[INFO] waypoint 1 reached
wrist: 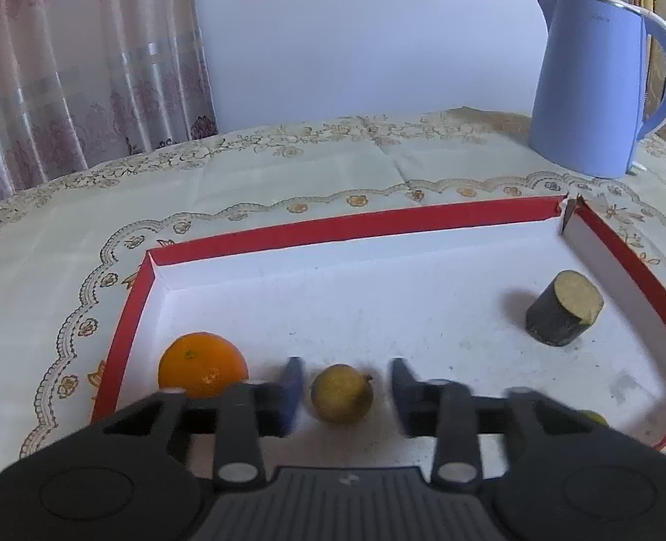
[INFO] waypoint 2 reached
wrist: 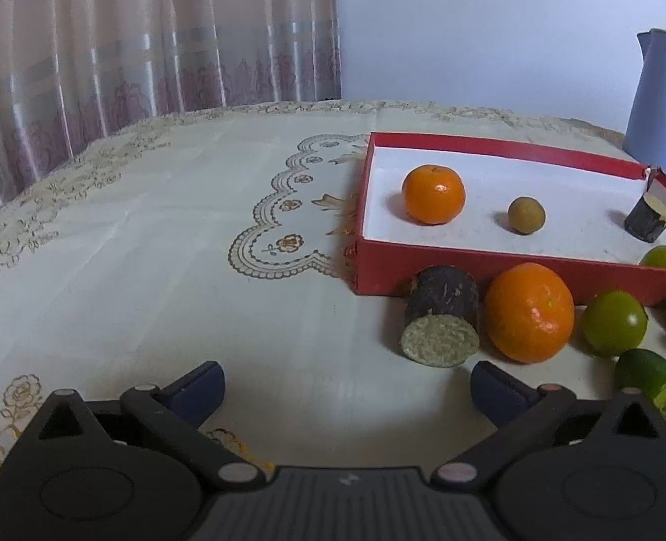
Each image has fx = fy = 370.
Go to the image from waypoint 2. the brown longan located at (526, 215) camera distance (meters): 0.225
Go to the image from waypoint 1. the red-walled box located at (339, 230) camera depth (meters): 0.239
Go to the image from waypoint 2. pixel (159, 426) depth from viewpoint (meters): 0.073
